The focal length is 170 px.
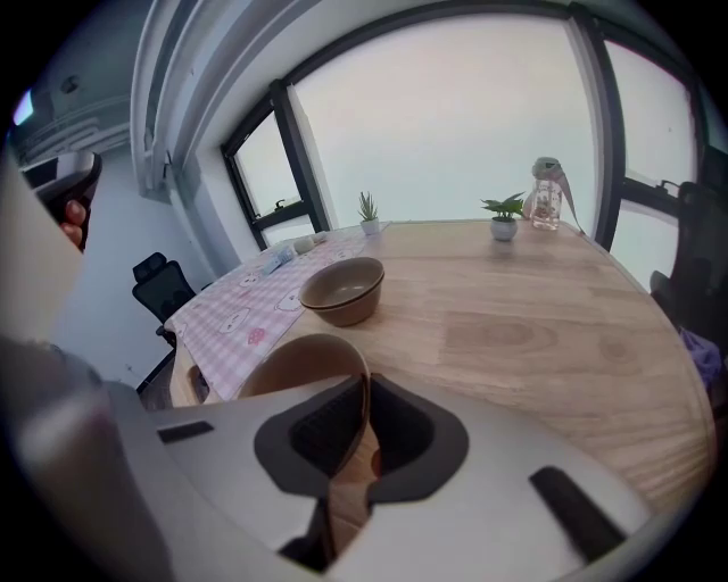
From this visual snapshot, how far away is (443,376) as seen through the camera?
13.6 cm

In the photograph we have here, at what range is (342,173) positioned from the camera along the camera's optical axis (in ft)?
3.062

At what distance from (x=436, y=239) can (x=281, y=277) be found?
1.376 ft

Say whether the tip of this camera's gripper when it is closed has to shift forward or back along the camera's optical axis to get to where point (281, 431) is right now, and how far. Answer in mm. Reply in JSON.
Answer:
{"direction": "back", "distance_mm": 59}

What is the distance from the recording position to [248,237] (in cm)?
148.8

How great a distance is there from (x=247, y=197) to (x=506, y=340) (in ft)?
6.641

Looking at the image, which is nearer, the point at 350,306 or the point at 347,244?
the point at 350,306

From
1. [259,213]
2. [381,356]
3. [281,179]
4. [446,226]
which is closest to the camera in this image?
[381,356]

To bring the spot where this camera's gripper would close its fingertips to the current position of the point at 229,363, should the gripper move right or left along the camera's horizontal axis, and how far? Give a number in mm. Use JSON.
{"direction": "left", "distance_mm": 209}

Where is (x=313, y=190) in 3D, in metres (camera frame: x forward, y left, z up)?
(1.016, 0.366, 0.658)

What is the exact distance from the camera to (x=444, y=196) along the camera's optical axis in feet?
2.542

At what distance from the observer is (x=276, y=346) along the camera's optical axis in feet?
0.730

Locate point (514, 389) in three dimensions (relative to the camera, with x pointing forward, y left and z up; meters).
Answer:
(0.104, -0.121, -0.083)

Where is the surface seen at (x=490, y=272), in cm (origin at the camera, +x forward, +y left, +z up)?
(23.9, -19.5, 2.8)

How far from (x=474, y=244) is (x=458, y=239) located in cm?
5.0

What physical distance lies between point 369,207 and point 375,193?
1.663 feet

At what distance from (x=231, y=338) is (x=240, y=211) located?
1.723 m

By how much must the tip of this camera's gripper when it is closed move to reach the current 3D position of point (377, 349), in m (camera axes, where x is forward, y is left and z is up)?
(0.074, -0.016, -0.013)

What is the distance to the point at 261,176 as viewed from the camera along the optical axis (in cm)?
117.1

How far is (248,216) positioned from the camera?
143.5cm

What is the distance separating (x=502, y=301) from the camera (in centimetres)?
18.5

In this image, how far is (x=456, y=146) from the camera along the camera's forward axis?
0.606m

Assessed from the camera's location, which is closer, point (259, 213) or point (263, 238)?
point (259, 213)

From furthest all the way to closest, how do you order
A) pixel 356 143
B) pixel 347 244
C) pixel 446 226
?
1. pixel 356 143
2. pixel 347 244
3. pixel 446 226

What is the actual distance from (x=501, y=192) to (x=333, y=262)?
84.6 centimetres

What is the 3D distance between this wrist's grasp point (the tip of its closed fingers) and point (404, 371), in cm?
6.6

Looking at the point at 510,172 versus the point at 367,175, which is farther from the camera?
the point at 367,175
